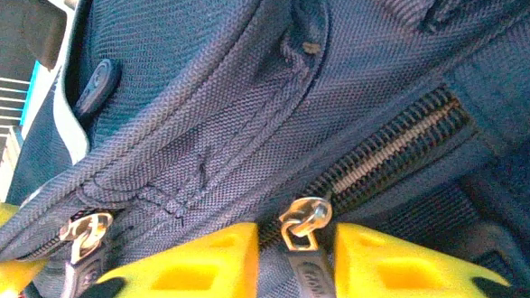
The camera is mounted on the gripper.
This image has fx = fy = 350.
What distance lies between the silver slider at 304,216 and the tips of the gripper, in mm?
around 11 mm
